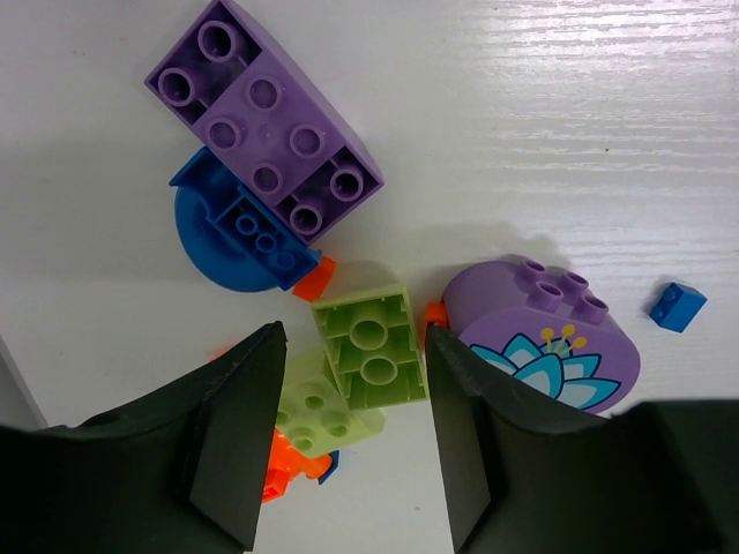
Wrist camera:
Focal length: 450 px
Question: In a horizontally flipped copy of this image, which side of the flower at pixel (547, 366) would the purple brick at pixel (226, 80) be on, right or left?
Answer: right

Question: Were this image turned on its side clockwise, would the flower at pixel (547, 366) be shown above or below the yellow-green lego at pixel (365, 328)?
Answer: below

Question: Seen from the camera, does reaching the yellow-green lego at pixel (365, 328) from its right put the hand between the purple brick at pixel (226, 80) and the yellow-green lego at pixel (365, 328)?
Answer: no

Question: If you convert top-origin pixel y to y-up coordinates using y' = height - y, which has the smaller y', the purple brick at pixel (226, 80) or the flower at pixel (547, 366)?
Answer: the flower

